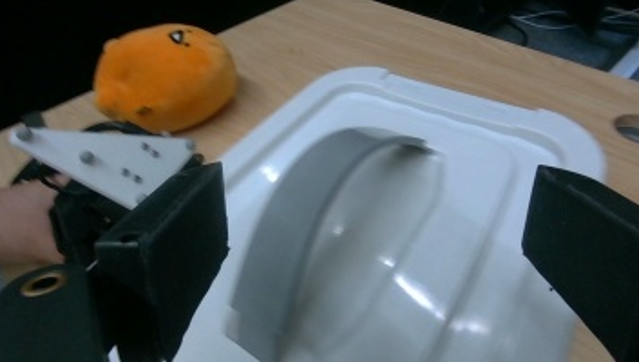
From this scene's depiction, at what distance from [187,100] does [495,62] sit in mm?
372

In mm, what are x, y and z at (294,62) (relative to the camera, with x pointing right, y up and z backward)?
(-34, 162, -534)

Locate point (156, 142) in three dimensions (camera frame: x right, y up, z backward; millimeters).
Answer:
(-97, 23, -238)

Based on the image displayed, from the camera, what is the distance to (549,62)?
473mm

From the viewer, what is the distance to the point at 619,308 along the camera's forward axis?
6.8 cm

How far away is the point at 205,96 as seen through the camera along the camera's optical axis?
1.363ft

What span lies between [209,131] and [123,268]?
1.301ft

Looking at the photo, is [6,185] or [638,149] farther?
[6,185]

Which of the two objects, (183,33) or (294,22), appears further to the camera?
(294,22)

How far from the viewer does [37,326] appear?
54 millimetres

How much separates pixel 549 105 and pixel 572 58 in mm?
1518

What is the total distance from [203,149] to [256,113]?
76 mm

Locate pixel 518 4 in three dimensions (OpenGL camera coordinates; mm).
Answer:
(1024, 907, -1940)

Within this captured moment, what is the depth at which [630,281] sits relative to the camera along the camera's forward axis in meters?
0.065

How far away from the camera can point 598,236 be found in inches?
2.85

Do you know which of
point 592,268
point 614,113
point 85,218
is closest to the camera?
point 592,268

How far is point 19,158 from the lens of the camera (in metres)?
0.456

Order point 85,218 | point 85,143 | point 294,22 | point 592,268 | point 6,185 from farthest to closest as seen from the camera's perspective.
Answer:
point 294,22 > point 6,185 > point 85,218 > point 85,143 > point 592,268

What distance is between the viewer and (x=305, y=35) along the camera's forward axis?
590 millimetres

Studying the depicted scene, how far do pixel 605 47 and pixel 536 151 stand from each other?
1922mm

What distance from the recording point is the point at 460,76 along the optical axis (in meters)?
0.470

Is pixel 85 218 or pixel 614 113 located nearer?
pixel 85 218

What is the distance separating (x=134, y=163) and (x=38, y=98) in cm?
83.9
